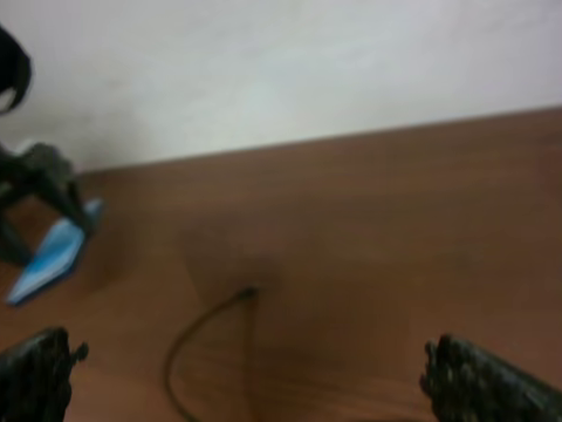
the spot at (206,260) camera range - 49.9 centimetres
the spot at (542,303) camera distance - 32.8 centimetres
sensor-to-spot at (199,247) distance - 52.5 centimetres
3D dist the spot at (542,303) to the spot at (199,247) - 38.5 centimetres
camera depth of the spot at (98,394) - 39.5 centimetres
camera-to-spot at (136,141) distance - 76.8 centimetres
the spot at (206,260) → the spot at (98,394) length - 19.4 centimetres
